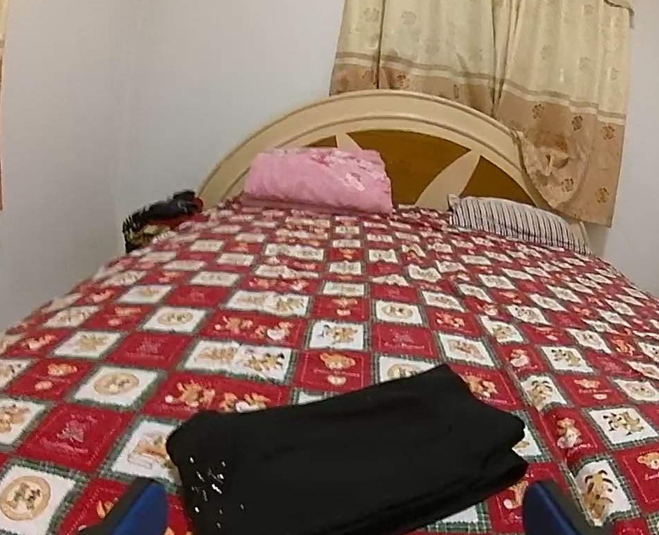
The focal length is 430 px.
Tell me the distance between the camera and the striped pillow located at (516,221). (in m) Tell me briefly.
Roughly 1.63 m from the viewpoint.
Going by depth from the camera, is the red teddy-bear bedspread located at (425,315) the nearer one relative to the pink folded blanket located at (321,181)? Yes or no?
yes
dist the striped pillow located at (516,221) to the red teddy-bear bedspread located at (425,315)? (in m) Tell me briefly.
1.16 m
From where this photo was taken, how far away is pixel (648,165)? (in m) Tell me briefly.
1.80 m.
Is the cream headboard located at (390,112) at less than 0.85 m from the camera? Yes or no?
no
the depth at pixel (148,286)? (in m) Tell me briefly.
Around 0.74 m.
